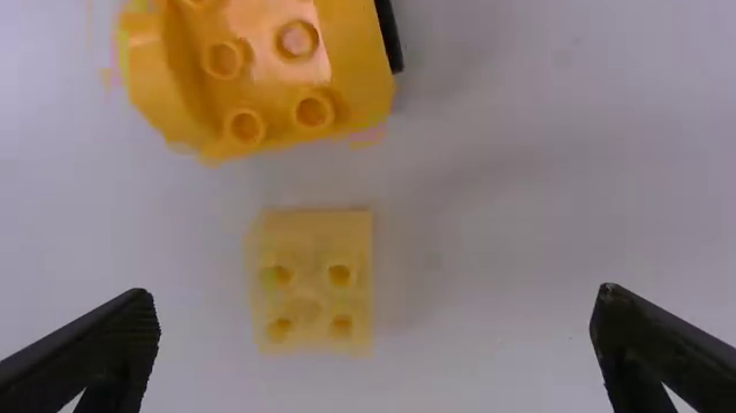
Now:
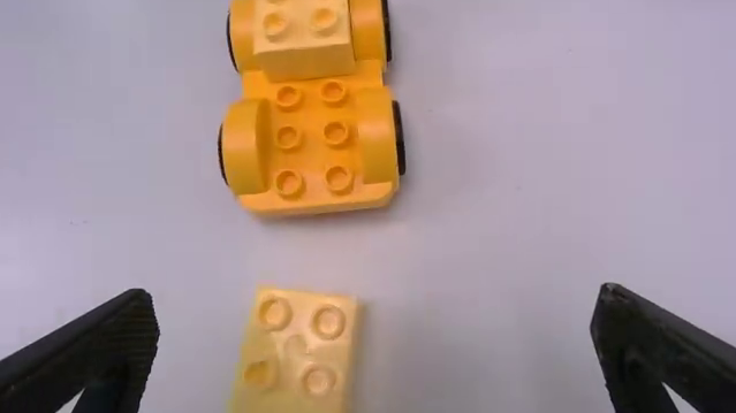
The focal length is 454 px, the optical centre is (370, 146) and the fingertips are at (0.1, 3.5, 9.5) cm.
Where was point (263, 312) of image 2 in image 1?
[266, 271]
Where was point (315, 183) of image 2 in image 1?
[282, 116]
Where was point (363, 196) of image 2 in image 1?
[350, 123]
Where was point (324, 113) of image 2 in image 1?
[267, 6]
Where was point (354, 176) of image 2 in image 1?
[334, 104]
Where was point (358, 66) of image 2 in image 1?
out of view
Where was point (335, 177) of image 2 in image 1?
[309, 110]
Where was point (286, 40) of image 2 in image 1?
out of view
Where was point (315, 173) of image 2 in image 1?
[279, 107]
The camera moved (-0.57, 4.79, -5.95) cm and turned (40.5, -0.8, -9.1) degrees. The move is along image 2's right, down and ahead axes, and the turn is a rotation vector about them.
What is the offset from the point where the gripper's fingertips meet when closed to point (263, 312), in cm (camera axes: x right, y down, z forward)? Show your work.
In image 1: (266, 271)
Lens distortion: small
Without the rotation = (266, 271) rotated by (-40.5, 0.8, 9.1) degrees = (136, 769)
Shift in y = 769 - 312 = 457 px
Pixels from centre = 769 - 146 = 623 px
Depth = (focal length * move down - pixels from centre * move ahead) / shift = (454 * 4.79 - 623 * (-5.95)) / 457 = (2174.66 - (-3706.85)) / 457 = 5881.51 / 457 = 12.9 cm
Right of the camera = (x - centre x) * depth / focal length = (263 - 370) * 12.9 / 454 = -3.0 cm
Down from the camera = (y - centre y) * depth / focal length = (312 - 146) * 12.9 / 454 = 4.7 cm
Offset = (right, down, depth) - fingertips = (-3.0, 4.7, 12.9) - (0.1, 3.5, 9.5) = (-3.1, 1.2, 3.4) cm
Is that point where the fingertips would close? no
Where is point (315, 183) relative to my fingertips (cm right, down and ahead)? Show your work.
In image 1: (282, 116)
Lens distortion: small
Without the rotation = (282, 116) rotated by (-40.5, 0.8, 9.1) degrees = (246, 464)
Shift in y = 464 - 183 = 281 px
Pixels from centre = 464 - 146 = 318 px
Depth = (focal length * move down - pixels from centre * move ahead) / shift = (454 * 4.79 - 318 * (-5.95)) / 281 = (2174.66 - (-1892.1)) / 281 = 4066.76 / 281 = 14.5 cm
Right of the camera = (x - centre x) * depth / focal length = (315 - 370) * 14.5 / 454 = -1.8 cm
Down from the camera = (y - centre y) * depth / focal length = (183 - 146) * 14.5 / 454 = 1.2 cm
Offset = (right, down, depth) - fingertips = (-1.8, 1.2, 14.5) - (0.1, 3.5, 9.5) = (-1.9, -2.3, 5.0) cm
Is that point where the fingertips would close? no
